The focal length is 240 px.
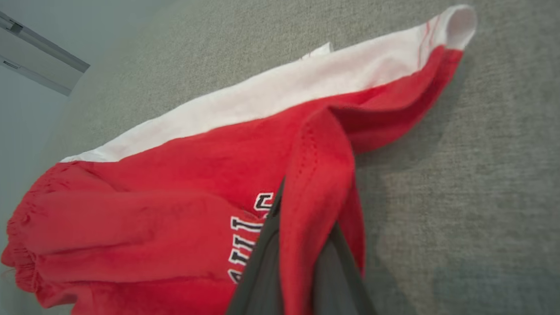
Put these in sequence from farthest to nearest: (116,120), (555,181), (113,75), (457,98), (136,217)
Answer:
(113,75)
(116,120)
(136,217)
(457,98)
(555,181)

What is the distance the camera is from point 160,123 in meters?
0.178

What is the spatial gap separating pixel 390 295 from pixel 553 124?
3.05 inches

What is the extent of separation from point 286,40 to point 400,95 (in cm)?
8.6

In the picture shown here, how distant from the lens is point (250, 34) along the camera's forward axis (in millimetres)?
171

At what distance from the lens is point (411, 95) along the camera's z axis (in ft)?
0.286

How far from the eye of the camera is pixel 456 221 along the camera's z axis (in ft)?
0.254

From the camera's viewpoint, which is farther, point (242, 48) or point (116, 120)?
point (116, 120)

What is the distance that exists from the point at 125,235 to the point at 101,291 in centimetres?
3.8

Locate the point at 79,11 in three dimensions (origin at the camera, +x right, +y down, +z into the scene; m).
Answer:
(-0.526, -0.383, 0.633)

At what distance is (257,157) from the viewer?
0.118m

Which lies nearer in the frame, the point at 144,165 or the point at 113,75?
the point at 144,165

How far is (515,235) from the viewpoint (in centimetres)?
6.9

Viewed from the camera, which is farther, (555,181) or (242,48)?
(242,48)

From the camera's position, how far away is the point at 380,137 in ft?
0.309

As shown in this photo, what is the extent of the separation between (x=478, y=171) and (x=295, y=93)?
8.2cm

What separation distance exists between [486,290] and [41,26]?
1.040m

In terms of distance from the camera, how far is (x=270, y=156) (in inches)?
4.55

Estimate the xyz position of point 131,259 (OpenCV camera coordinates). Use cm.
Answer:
(-8.0, 5.5, 13.2)

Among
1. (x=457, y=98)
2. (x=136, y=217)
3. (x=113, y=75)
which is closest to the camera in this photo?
(x=457, y=98)

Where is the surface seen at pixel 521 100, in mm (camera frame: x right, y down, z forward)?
(83, -20, 77)

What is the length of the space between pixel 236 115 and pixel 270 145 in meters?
0.035

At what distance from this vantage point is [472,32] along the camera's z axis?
0.299 feet
